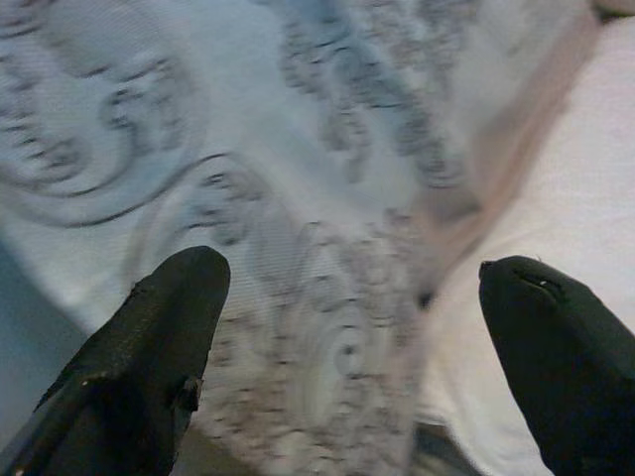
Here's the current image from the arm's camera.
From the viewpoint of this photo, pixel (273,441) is 0.204m away.
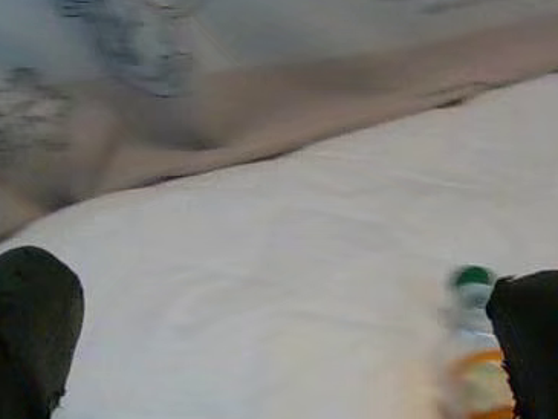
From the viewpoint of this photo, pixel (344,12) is 0.637m away.
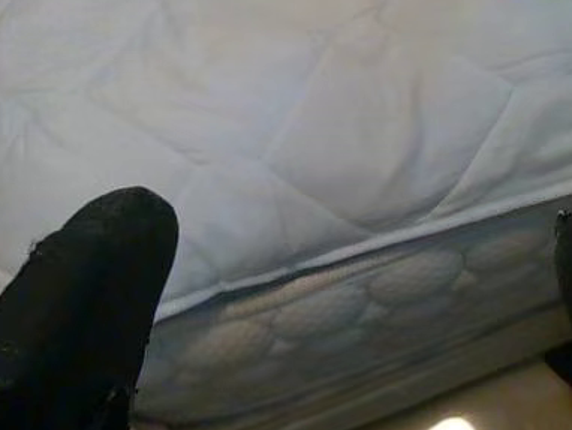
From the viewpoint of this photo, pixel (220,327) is 0.384m away.
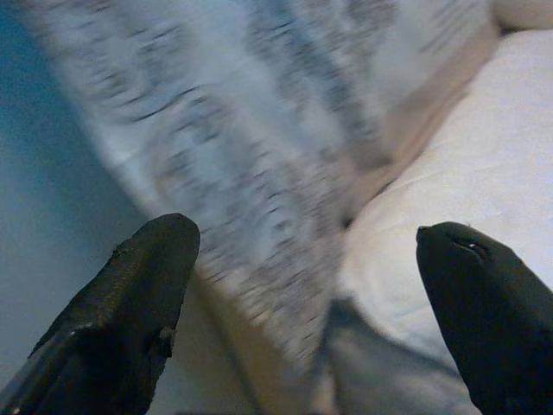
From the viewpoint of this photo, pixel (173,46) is 0.252m away.
